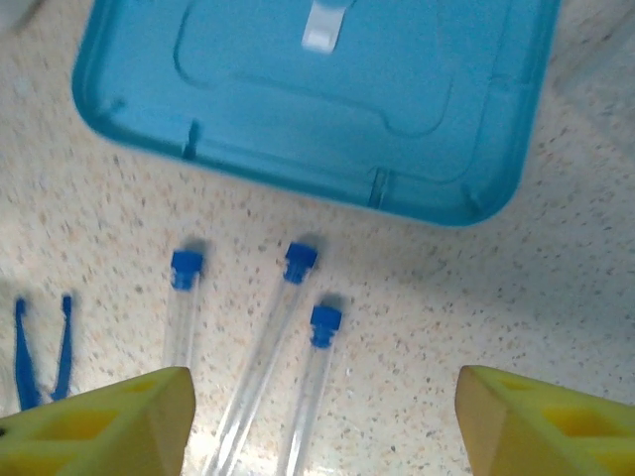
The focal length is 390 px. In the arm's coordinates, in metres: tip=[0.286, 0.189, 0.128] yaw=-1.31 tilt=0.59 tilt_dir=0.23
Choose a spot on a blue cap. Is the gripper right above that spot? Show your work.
Blue cap: pixel (301, 257)
Going straight down, the gripper lands at: (320, 336)
Error right in the image ≈ -0.010 m
Error up in the image ≈ 0.042 m
Image right, in the arm's axes = (cos(yaw), sin(yaw)) = (cos(-1.31), sin(-1.31)) = (0.258, -0.966)
Image up, in the arm's axes = (-sin(yaw), cos(yaw)) = (0.966, 0.258)
Move = error right × image right + error up × image up = -0.010 × (0.258, -0.966) + 0.042 × (0.966, 0.258) = (0.038, 0.020) m
Target = tip + move = (0.286, 0.189) + (0.038, 0.020) = (0.324, 0.209) m
Length of the move = √(0.038² + 0.020²) = 0.043 m
Lined up (within 0.02 m)? 0.043 ≥ 0.02, so no
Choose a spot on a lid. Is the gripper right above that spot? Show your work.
Lid: pixel (387, 106)
Going straight down, the gripper lands at: (320, 336)
Error right in the image ≈ 0.039 m
Error up in the image ≈ 0.125 m
Image right, in the arm's axes = (cos(yaw), sin(yaw)) = (cos(-1.31), sin(-1.31)) = (0.258, -0.966)
Image up, in the arm's axes = (-sin(yaw), cos(yaw)) = (0.966, 0.258)
Move = error right × image right + error up × image up = 0.039 × (0.258, -0.966) + 0.125 × (0.966, 0.258) = (0.131, -0.005) m
Target = tip + move = (0.286, 0.189) + (0.131, -0.005) = (0.417, 0.184) m
Length of the move = √(0.131² + (-0.005)²) = 0.131 m
Lined up (within 0.02 m)? 0.131 ≥ 0.02, so no
